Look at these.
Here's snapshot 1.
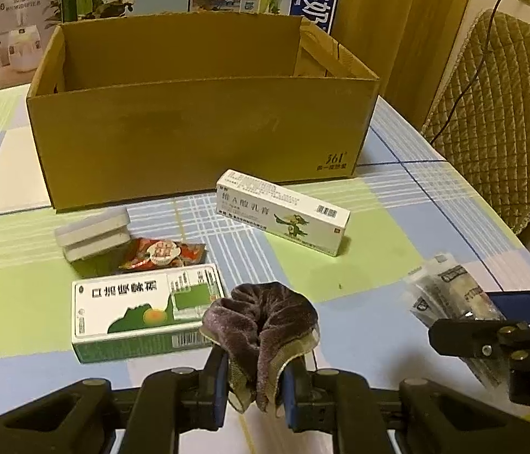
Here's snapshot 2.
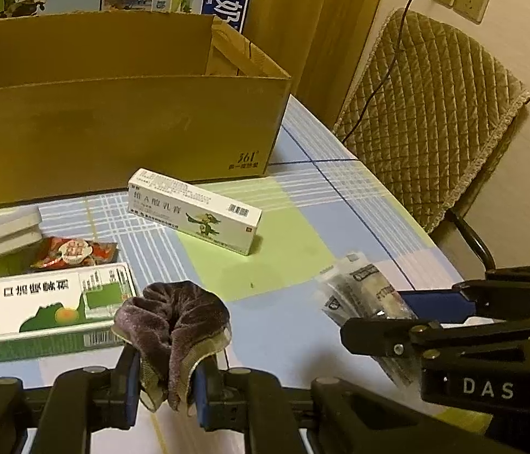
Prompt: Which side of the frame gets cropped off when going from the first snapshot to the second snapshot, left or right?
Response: left

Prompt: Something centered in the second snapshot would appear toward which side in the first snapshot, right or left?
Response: right

